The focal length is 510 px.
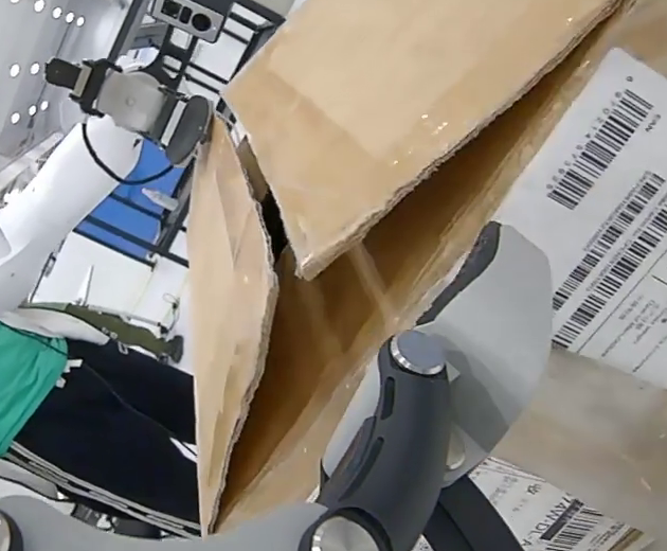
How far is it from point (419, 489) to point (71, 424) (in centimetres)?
105.2

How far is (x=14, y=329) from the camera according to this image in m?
0.894

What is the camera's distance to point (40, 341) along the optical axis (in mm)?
921

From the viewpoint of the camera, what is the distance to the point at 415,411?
80 mm

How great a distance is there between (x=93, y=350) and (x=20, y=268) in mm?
494

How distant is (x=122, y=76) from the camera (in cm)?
39.1

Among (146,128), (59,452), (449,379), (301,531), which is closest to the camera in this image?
(301,531)

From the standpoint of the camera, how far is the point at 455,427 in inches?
3.55

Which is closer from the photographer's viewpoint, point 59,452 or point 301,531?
point 301,531

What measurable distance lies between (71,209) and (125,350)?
61.7 centimetres

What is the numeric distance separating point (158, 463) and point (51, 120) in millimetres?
5714

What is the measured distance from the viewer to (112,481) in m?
0.977

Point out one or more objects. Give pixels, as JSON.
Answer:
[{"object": "box", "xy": [432, 83]}]

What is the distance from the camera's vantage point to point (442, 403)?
83 mm

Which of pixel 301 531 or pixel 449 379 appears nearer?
pixel 301 531

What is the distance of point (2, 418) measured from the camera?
847 millimetres

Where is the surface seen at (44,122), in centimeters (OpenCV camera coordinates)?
(-344.2, -179.1, 535.2)

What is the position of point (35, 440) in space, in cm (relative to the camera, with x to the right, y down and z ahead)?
(-55.7, 32.3, 89.6)
